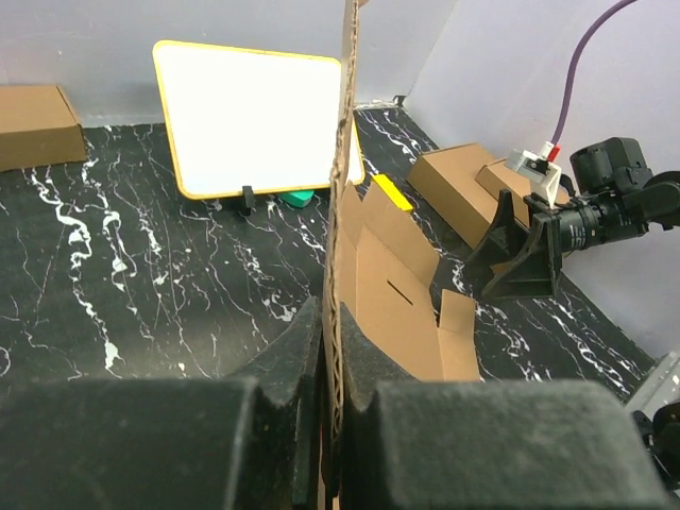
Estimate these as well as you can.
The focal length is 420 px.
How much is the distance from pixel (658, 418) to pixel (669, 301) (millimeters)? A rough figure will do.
299 mm
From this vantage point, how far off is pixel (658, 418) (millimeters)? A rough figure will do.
471 mm
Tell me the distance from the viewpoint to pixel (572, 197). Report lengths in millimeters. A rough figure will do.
564 mm
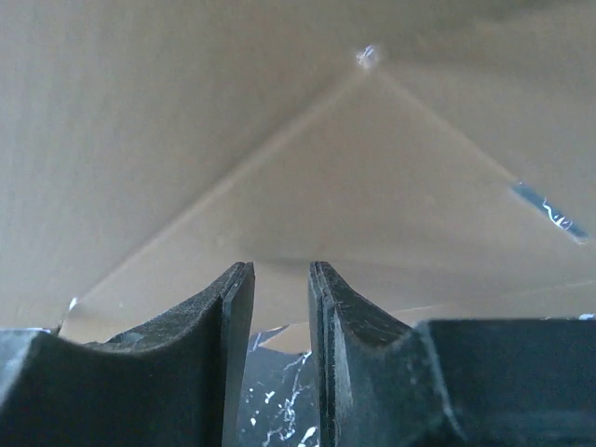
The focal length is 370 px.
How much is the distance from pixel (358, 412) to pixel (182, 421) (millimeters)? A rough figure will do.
30 mm
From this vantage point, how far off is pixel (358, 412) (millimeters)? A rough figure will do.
58 mm
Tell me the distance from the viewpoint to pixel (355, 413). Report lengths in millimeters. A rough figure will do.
60 mm
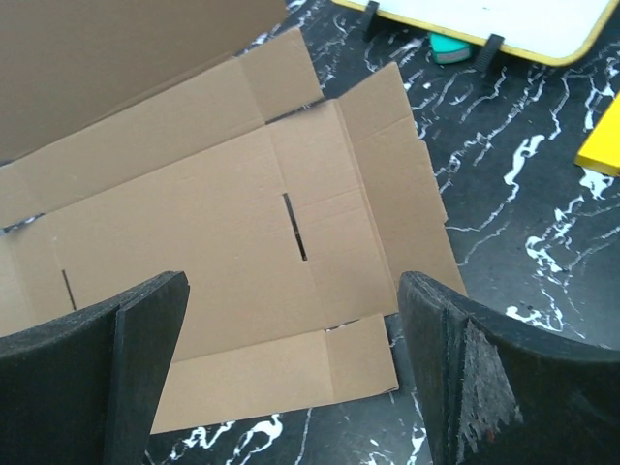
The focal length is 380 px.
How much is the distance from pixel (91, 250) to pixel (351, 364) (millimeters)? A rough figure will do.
278 mm
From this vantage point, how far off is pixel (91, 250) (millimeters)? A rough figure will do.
379 mm
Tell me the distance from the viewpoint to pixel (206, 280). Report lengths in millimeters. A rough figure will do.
350 mm
